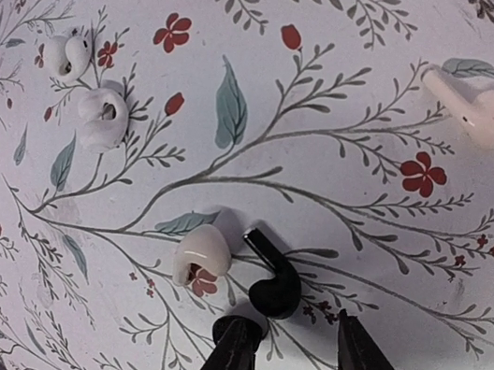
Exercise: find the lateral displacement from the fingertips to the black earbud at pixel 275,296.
It's 0.6cm left.
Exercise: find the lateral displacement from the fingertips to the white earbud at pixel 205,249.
It's 2.9cm left.
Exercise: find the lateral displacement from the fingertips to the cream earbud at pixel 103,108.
It's 7.8cm left.
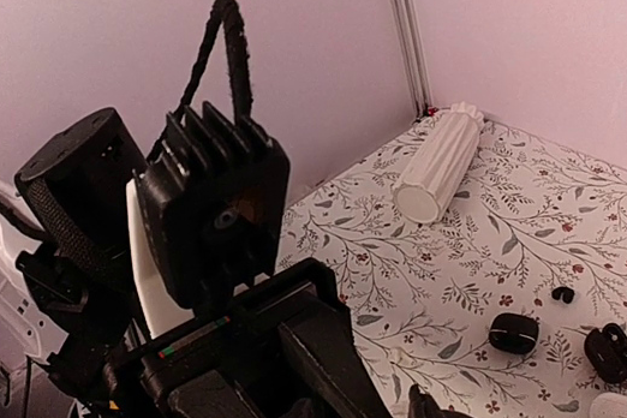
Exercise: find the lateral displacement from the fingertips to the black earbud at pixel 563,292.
It's 24.1cm right.
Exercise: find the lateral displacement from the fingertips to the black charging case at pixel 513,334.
It's 16.3cm right.
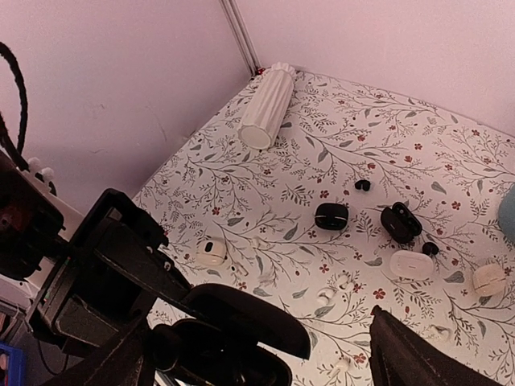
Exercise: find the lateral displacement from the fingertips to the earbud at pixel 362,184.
It's 17.9cm right.
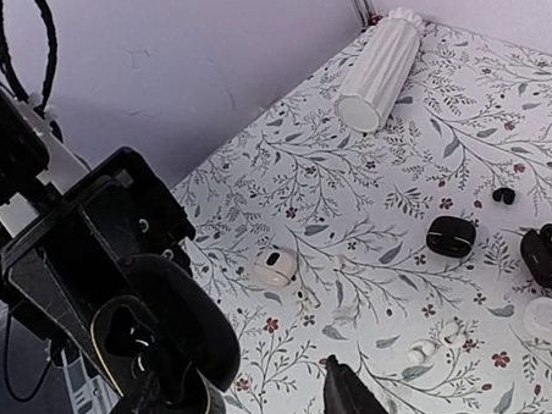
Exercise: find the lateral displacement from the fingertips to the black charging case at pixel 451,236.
It's 22.2cm right.
